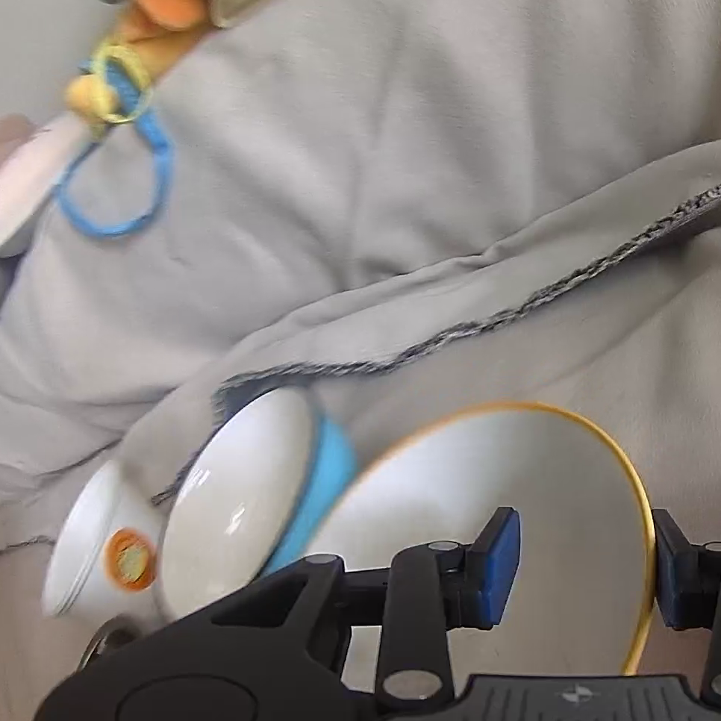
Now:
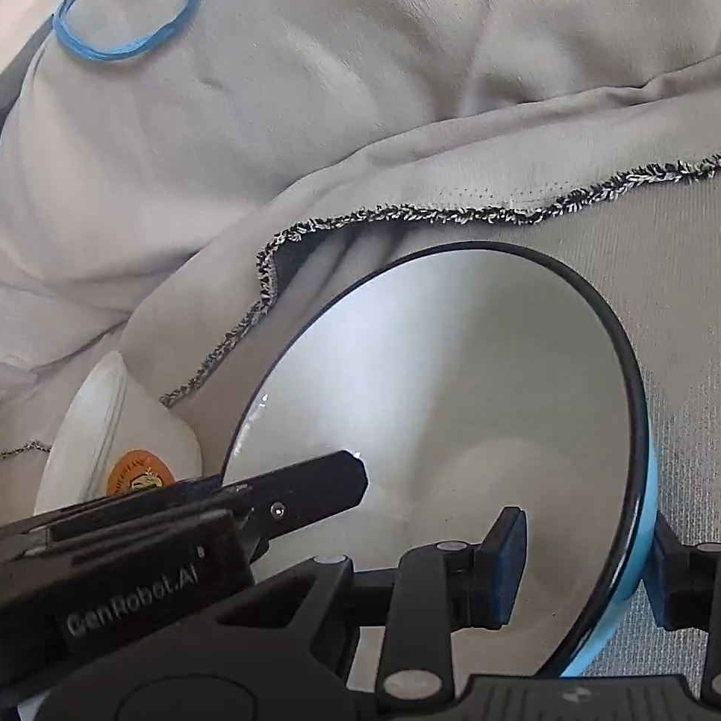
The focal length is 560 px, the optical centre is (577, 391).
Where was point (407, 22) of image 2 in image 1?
[305, 222]
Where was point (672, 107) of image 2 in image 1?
[497, 269]
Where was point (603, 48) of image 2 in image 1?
[445, 230]
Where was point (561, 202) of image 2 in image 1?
[404, 356]
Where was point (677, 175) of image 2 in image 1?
[476, 329]
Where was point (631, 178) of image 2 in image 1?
[445, 335]
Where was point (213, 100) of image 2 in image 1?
[180, 273]
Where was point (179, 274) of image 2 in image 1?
[161, 406]
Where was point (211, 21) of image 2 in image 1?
[174, 214]
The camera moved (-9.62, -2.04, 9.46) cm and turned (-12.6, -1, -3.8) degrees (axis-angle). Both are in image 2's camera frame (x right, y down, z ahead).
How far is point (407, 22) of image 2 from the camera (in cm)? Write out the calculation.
Same point in image 1: (305, 222)
Lens distortion: too large to triangulate
Estimated depth ~ 24.5 cm
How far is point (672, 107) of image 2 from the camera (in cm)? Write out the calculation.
Same point in image 1: (497, 269)
Lens distortion: too large to triangulate
Estimated depth ~ 26.7 cm
